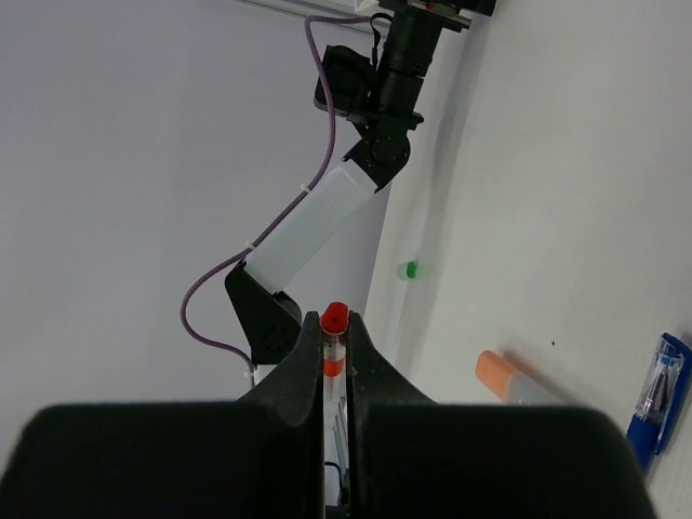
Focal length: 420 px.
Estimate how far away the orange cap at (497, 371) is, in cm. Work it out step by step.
Real size ≈ 2.2 cm
Edge pixels: (486, 385), (506, 362)
Size in the image = √((506 - 486)² + (385 - 362)²) = 30 px
Distance = focal length · real size / size in the image = 420 · 2.2 / 30 = 30.8 cm
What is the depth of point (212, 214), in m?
0.794
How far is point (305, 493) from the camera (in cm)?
5.6
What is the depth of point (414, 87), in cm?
46.5
